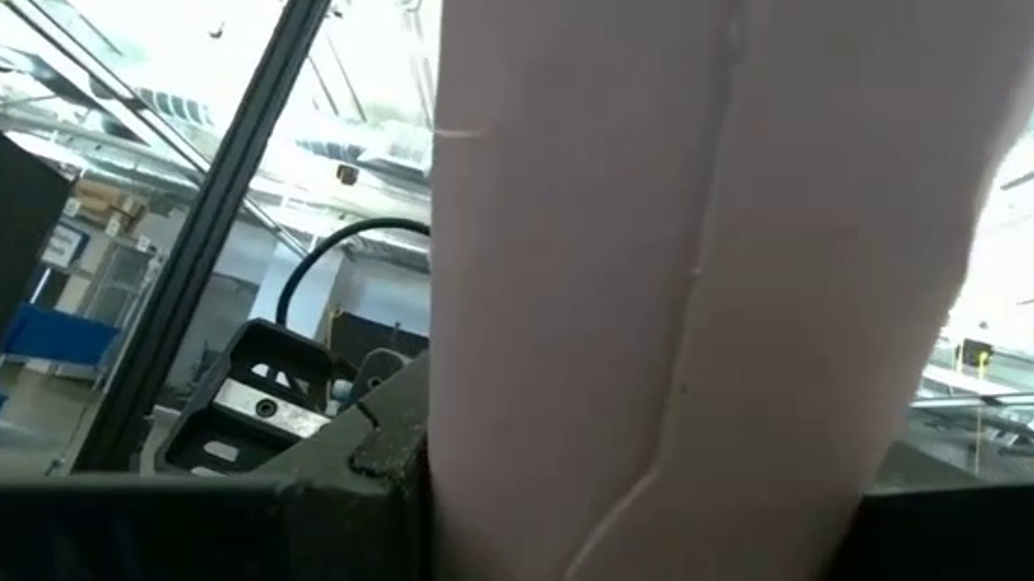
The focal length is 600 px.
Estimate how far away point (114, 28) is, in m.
3.164
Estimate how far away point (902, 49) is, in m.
0.047
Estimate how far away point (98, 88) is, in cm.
351.0
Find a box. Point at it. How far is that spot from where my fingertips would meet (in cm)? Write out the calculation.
Where the fingertips would meet: at (560, 350), depth ≈ 10.9 cm
Box: at (687, 283), depth ≈ 5.2 cm
Forward = object depth - fingertip depth = 5.2 - 10.9 = -5.7 cm
Right of the fingertips ≈ 0.6 cm
Down from the fingertips ≈ -1.5 cm
Straight-line distance = √(forward² + right² + down²) = √((-5.7)² + 0.6² + (-1.5)²) = 5.9 cm
